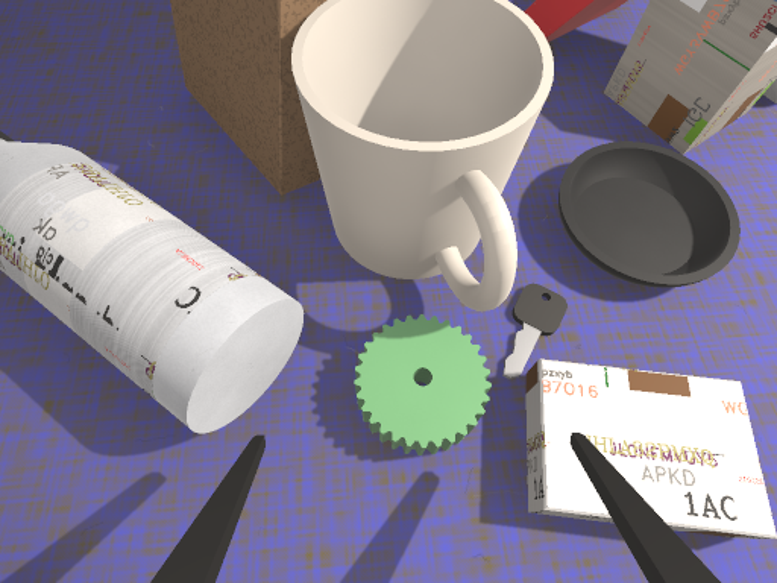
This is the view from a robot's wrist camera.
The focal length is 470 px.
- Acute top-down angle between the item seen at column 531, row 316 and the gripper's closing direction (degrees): 59°
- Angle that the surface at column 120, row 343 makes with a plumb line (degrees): 41°
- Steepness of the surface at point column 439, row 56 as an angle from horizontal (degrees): 86°
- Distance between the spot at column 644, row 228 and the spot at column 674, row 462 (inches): 4 inches
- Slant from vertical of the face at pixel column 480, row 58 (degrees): 4°
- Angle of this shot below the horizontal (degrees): 63°
